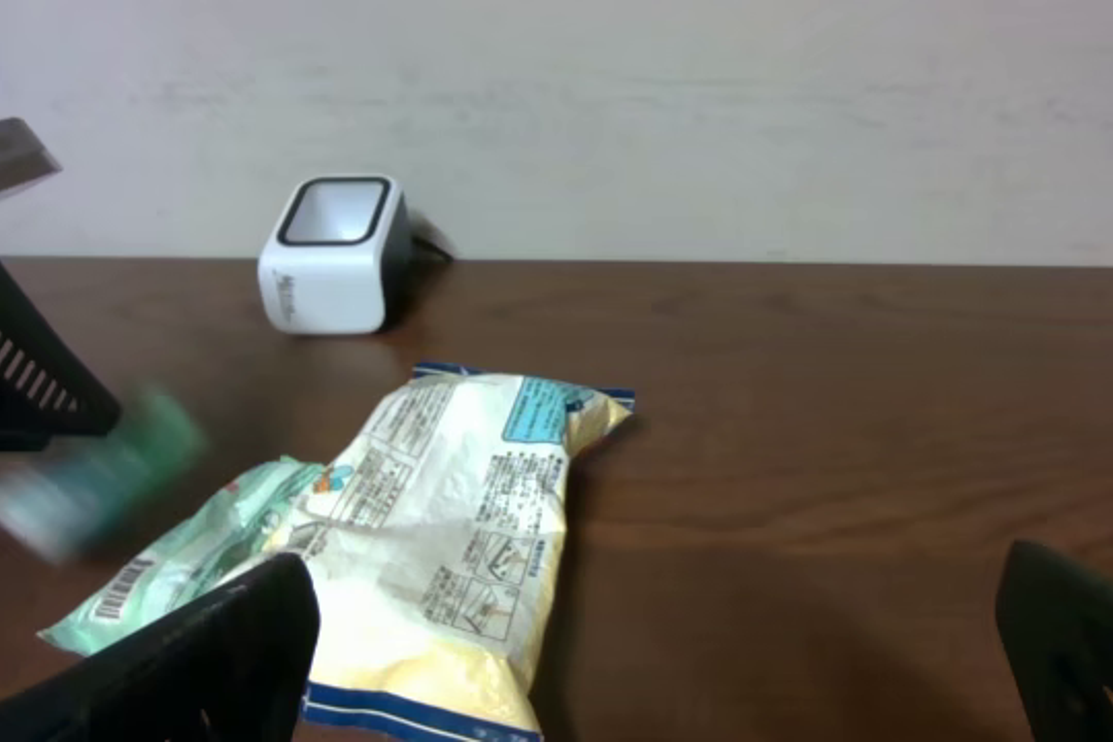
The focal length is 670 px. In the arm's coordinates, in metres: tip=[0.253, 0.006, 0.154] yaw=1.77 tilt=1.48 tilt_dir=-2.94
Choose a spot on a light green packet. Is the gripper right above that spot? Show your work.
Light green packet: pixel (182, 565)
Going straight down, the gripper lands: below the image
Error right in the image ≈ -0.182 m
Error up in the image ≈ 0.118 m
Image right, in the arm's axes = (cos(yaw), sin(yaw)) = (cos(1.77), sin(1.77)) = (-0.198, 0.980)
Image up, in the arm's axes = (-sin(yaw), cos(yaw)) = (-0.980, -0.198)
Move = error right × image right + error up × image up = -0.182 × (-0.198, 0.980) + 0.118 × (-0.980, -0.198) = (-0.080, -0.202) m
Goal = tip + move = (0.253, 0.006) + (-0.080, -0.202) = (0.173, -0.196) m
Distance to move = √((-0.080)² + (-0.202)²) = 0.217 m
Lined up (within 0.02 m)? 0.217 ≥ 0.02, so no
